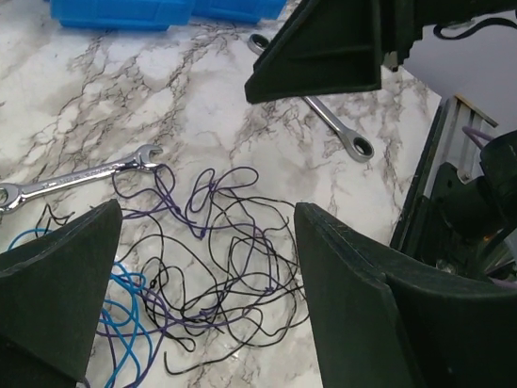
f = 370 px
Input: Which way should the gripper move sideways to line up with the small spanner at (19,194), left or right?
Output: left
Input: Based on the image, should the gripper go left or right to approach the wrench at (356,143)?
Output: right
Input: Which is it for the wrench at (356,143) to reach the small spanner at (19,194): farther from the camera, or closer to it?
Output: closer
